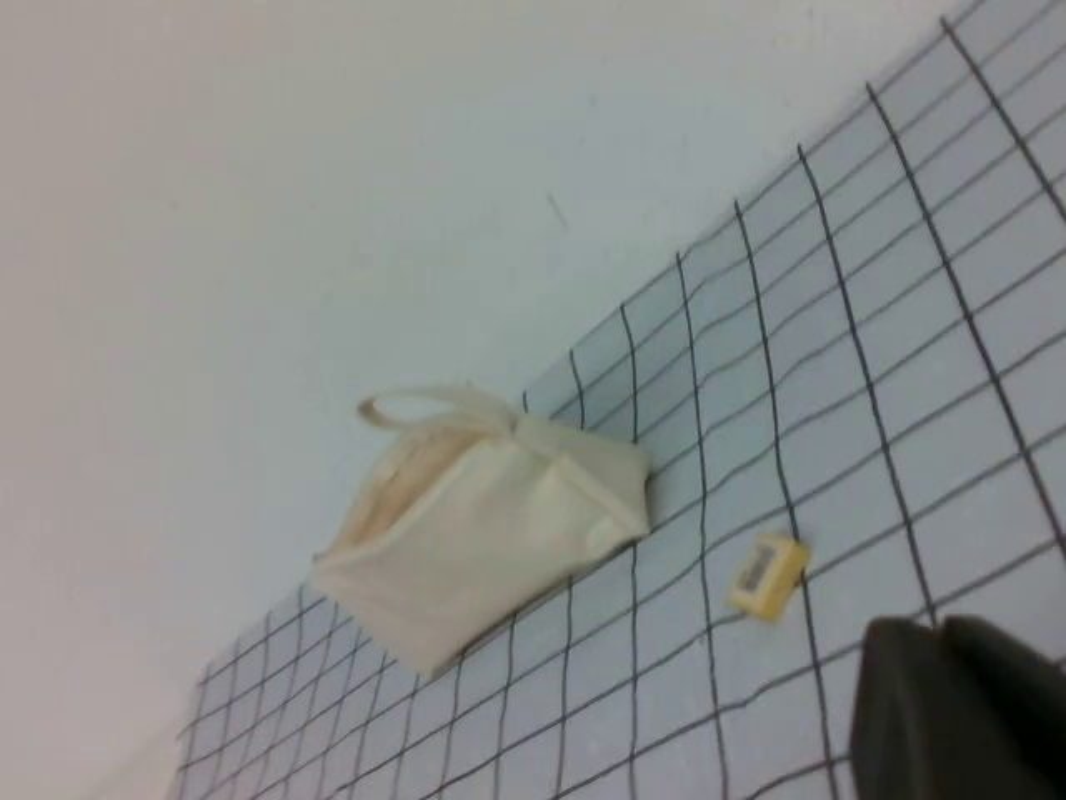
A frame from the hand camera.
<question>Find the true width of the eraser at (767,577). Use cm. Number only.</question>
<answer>2.3</answer>
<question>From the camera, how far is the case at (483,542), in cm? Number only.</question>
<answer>51.9</answer>
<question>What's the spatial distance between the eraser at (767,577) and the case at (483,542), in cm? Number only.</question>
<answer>15.7</answer>
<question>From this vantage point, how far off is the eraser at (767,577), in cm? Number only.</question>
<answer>42.0</answer>
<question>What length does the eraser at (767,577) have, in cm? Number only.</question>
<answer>3.7</answer>
